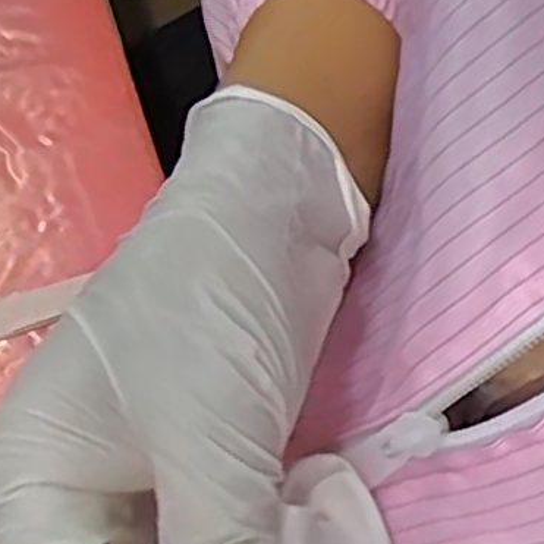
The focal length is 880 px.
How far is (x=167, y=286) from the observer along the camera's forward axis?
17.6 cm

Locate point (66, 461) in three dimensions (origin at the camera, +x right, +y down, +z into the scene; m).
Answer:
(-0.039, 0.036, 0.167)

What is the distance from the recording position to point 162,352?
16.8 centimetres

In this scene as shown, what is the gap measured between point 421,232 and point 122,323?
0.073 meters

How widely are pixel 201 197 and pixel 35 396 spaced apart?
0.056 meters

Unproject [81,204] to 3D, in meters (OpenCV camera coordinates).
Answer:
(-0.078, -0.028, 0.364)

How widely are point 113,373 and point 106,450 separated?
1.5cm

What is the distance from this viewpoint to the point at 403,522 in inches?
7.68

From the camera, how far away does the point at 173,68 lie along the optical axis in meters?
0.609

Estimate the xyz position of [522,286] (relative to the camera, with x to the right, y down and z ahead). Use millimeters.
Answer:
(52, 3, 182)

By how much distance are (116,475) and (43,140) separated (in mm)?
245

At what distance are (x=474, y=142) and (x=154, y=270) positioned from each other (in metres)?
0.078

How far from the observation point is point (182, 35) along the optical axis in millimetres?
639

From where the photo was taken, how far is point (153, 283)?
17.7cm

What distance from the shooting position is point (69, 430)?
0.168 meters

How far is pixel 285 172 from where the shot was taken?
0.677 ft

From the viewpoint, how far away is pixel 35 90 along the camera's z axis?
1.304 ft

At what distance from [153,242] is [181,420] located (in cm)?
4.2
